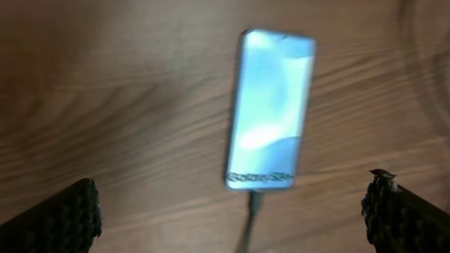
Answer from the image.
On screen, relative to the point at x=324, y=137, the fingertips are lower.
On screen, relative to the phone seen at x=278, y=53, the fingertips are lower.
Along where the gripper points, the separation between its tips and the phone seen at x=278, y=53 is 19.9 cm.
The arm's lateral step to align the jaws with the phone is 5.3 cm right.
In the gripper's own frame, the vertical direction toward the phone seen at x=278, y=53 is down.
